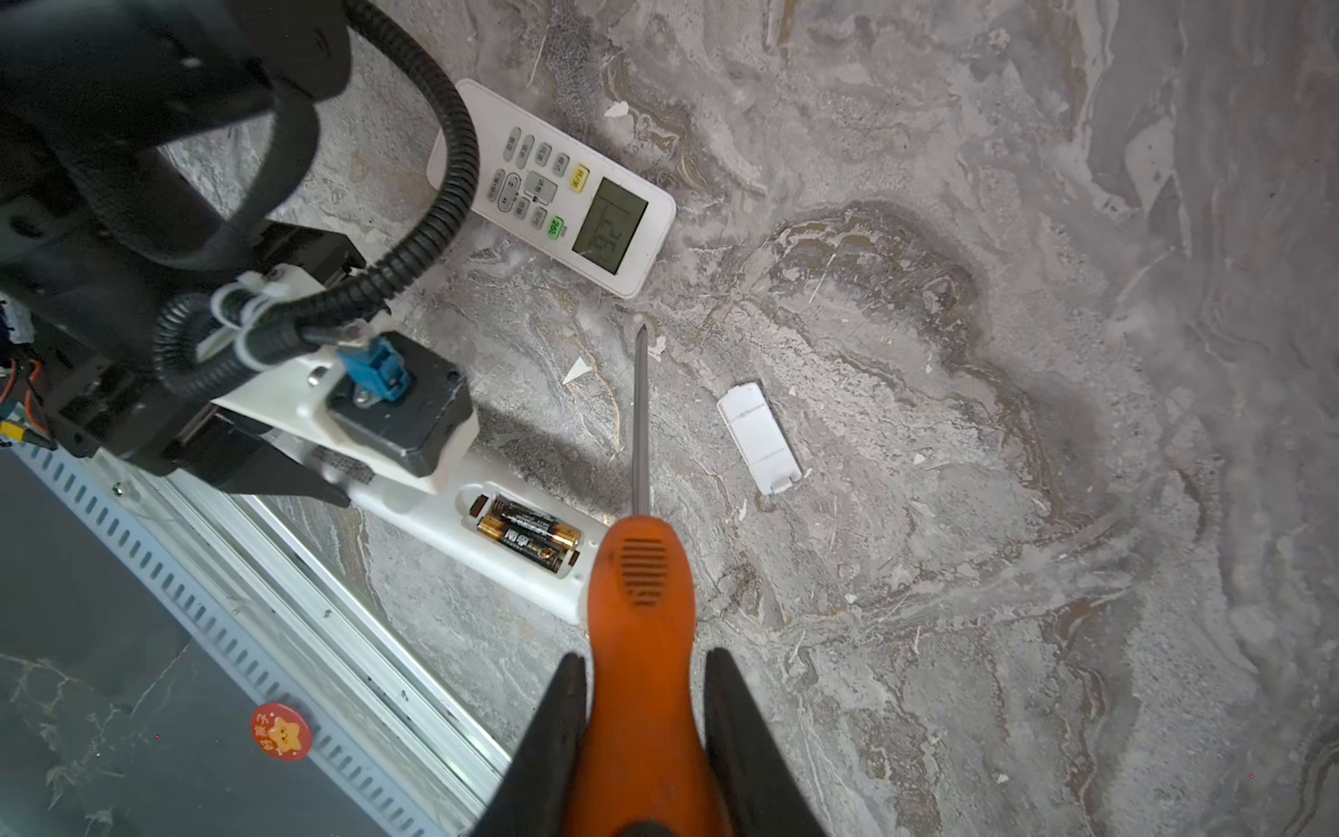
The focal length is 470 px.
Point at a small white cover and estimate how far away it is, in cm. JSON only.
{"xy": [761, 439], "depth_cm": 26.4}
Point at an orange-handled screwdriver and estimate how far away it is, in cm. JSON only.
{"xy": [642, 602], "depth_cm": 8.3}
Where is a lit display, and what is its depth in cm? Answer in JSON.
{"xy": [611, 227], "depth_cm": 24.3}
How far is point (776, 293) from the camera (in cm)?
25.1
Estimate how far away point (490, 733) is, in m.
0.338
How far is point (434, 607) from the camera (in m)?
0.322
